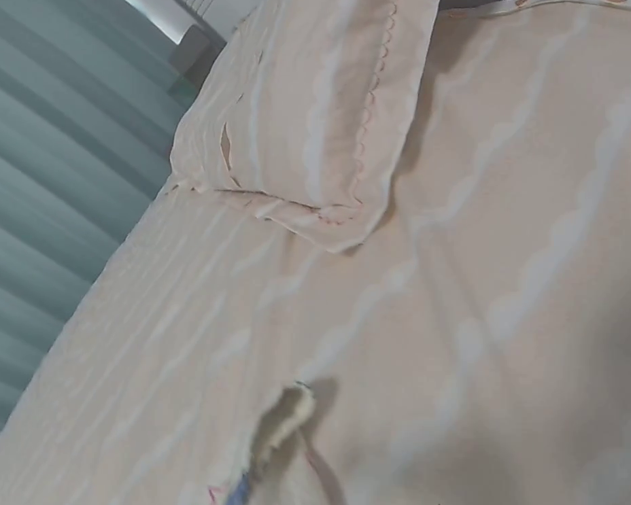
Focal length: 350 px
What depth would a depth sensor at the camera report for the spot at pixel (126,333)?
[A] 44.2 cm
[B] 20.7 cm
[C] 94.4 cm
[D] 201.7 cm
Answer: [A] 44.2 cm
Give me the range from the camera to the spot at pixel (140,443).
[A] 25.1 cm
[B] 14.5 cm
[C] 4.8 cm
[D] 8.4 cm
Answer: [A] 25.1 cm
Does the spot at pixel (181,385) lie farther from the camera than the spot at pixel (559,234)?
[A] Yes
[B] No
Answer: [A] Yes
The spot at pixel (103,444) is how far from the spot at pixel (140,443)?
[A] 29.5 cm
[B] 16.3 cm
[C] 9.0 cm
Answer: [C] 9.0 cm
